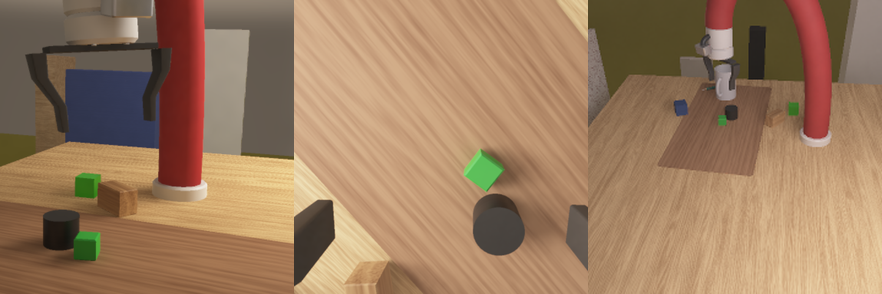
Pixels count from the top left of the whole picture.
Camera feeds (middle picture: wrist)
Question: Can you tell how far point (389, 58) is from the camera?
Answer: Approx. 9.4 in.

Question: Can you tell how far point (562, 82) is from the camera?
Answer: Approx. 8.9 in.

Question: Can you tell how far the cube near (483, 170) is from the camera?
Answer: Approx. 8.7 in.

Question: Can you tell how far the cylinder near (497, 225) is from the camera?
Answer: Approx. 8.6 in.

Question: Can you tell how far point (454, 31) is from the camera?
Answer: Approx. 9.0 in.

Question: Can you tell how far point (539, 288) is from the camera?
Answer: Approx. 10.1 in.

